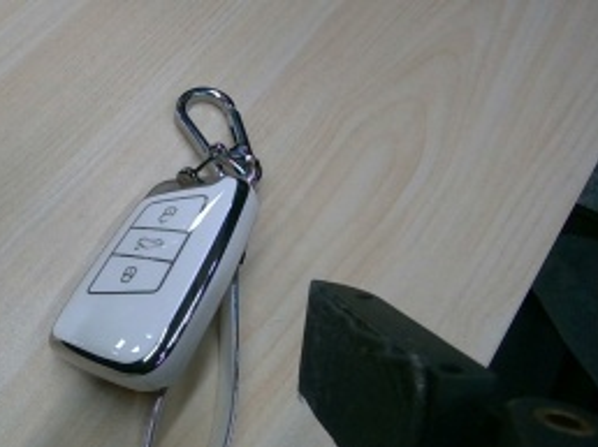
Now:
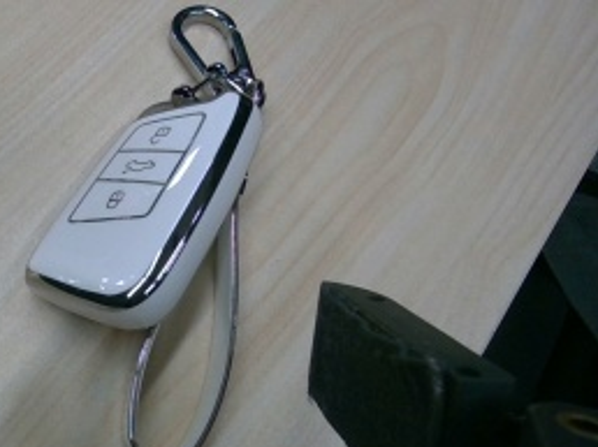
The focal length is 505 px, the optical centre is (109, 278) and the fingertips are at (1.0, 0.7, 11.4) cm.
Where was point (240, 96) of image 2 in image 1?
[238, 180]
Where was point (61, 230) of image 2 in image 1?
[81, 300]
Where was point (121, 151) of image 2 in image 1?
[133, 228]
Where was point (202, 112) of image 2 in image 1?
[204, 194]
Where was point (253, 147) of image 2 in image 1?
[251, 224]
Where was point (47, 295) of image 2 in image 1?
[68, 357]
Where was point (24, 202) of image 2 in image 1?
[47, 271]
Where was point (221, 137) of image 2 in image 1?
[221, 219]
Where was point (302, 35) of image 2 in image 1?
[295, 112]
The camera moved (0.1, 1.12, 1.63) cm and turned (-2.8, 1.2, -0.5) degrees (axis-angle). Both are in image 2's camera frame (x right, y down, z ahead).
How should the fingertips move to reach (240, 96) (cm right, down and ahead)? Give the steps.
Same point in image 1: (238, 180)
Lens distortion: small
With the camera's turn undone = (238, 180) rotated by (2.8, -1.2, 0.5) degrees = (229, 156)
Shift in y = 156 - 96 = 60 px
Pixels from centre = 156 - 278 = -122 px
Depth = (focal length * move down - pixels from centre * move ahead) / shift = (505 * 1.12 - (-122) * 1.63) / 60 = (565.6 - (-198.86)) / 60 = 764.46 / 60 = 12.7 cm
Right of the camera = (x - centre x) * depth / focal length = (240 - 109) * 12.7 / 505 = 3.3 cm
Down from the camera = (y - centre y) * depth / focal length = (96 - 278) * 12.7 / 505 = -4.6 cm
Offset = (right, down, depth) - fingertips = (3.3, -4.6, 12.7) - (1.0, 0.7, 11.4) = (2.3, -5.3, 1.3) cm
Between the fingers? no
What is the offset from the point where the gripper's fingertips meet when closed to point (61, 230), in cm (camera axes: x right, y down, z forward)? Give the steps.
Same point in image 1: (81, 300)
Lens distortion: small
With the camera's turn undone = (81, 300) rotated by (2.8, -1.2, 0.5) degrees = (70, 275)
Shift in y = 275 - 230 = 45 px
Pixels from centre = 275 - 278 = -3 px
Depth = (focal length * move down - pixels from centre * move ahead) / shift = (505 * 1.12 - (-3) * 1.63) / 45 = (565.6 - (-4.89)) / 45 = 570.49 / 45 = 12.7 cm
Right of the camera = (x - centre x) * depth / focal length = (61 - 109) * 12.7 / 505 = -1.2 cm
Down from the camera = (y - centre y) * depth / focal length = (230 - 278) * 12.7 / 505 = -1.2 cm
Offset = (right, down, depth) - fingertips = (-1.2, -1.2, 12.7) - (1.0, 0.7, 11.4) = (-2.2, -1.9, 1.3) cm
Between the fingers? no
